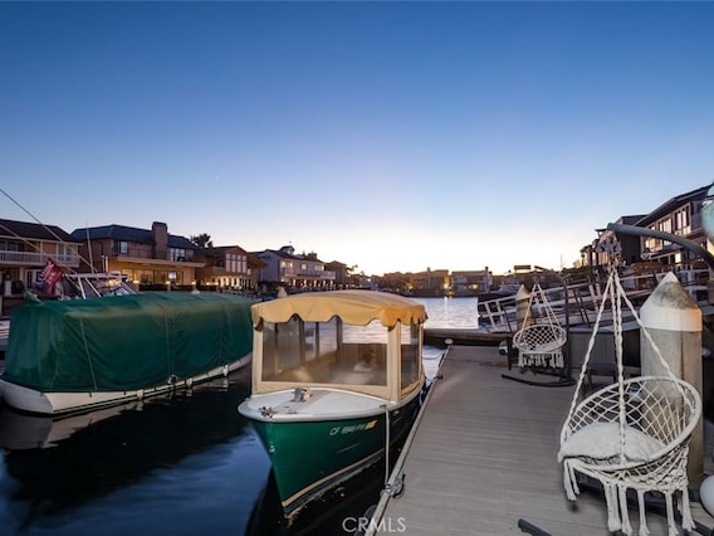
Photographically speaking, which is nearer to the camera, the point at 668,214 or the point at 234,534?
the point at 234,534

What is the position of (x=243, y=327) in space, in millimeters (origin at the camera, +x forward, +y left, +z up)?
(16967, 4887, -2575)

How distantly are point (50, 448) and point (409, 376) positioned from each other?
27.1 feet

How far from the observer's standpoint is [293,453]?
5.55m

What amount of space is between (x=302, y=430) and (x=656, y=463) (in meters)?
3.99

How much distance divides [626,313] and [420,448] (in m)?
11.6

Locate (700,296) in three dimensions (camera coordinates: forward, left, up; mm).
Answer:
(12477, -10855, -901)

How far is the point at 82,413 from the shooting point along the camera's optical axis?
11.0m

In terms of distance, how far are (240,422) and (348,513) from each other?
18.9 ft

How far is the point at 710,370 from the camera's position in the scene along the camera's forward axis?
316 inches

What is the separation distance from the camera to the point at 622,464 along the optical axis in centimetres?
306

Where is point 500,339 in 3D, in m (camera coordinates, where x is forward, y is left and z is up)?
(21.11, -7.69, -3.81)

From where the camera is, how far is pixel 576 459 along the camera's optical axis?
138 inches

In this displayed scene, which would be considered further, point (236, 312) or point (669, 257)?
point (669, 257)

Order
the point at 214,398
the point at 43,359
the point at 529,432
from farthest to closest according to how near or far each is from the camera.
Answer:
the point at 214,398
the point at 43,359
the point at 529,432

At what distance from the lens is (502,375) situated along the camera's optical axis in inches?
428

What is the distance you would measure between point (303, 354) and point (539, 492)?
447 cm

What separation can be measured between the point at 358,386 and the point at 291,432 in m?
1.48

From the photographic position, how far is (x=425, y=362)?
20.0m

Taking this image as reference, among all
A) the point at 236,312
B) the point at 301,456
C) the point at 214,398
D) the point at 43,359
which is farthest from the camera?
the point at 236,312

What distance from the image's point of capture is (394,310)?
636cm

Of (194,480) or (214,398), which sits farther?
(214,398)

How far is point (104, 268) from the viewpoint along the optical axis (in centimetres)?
3615
